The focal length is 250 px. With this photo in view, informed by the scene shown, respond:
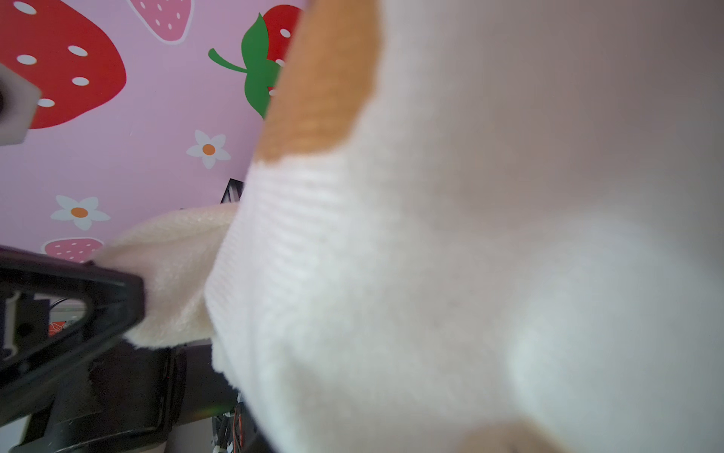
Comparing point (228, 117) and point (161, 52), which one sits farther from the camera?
point (228, 117)

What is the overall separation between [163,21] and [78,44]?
0.097 m

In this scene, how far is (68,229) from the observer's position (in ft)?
1.291

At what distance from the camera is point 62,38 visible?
0.292 meters

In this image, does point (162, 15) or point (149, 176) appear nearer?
point (162, 15)

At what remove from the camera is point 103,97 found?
333 millimetres

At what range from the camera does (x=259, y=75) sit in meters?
0.395

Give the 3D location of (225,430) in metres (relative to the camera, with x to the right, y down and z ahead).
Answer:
(-0.142, 0.207, 0.271)

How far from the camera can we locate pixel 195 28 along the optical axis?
33.5 centimetres

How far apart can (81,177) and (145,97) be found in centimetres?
14.7

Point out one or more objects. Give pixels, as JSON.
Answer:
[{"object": "pillowcase", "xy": [431, 274]}]

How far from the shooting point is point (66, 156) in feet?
1.139

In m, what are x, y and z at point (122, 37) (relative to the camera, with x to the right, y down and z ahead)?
(-0.290, -0.213, 0.311)

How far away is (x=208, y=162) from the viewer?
1.421 feet

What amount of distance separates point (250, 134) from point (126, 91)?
0.161 m

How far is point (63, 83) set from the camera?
31.1 centimetres

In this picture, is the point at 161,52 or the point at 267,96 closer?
the point at 161,52

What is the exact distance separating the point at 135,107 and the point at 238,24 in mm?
179
